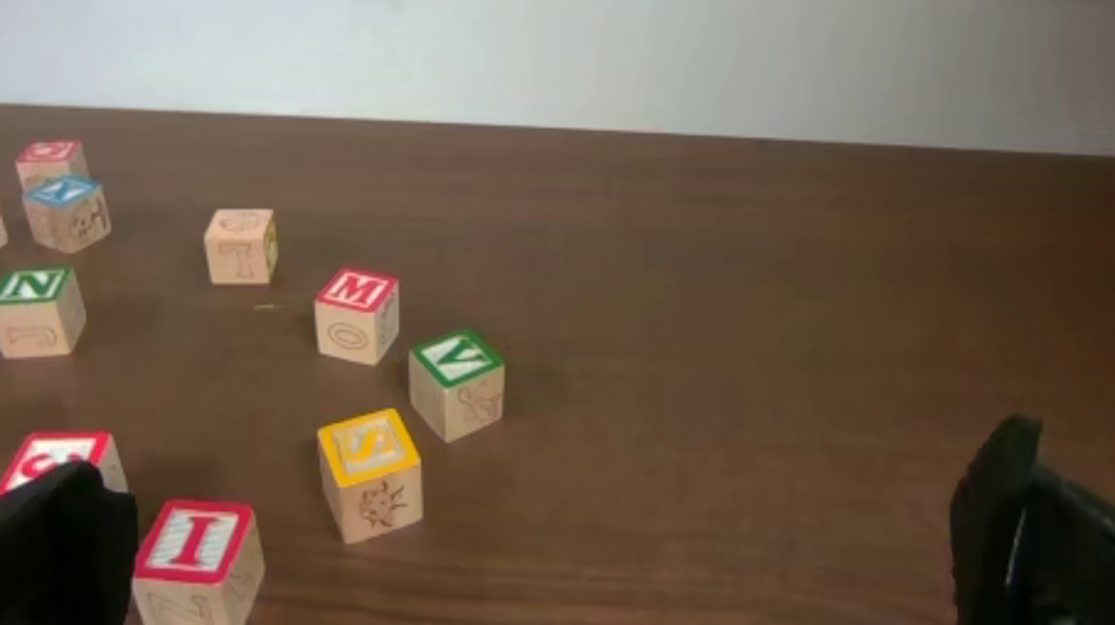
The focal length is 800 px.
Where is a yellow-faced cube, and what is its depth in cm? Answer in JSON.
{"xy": [370, 458], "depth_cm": 28.4}
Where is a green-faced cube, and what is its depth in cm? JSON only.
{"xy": [456, 367], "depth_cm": 32.9}
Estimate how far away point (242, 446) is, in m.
0.33
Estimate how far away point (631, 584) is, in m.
0.28
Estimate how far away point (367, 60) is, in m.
0.60
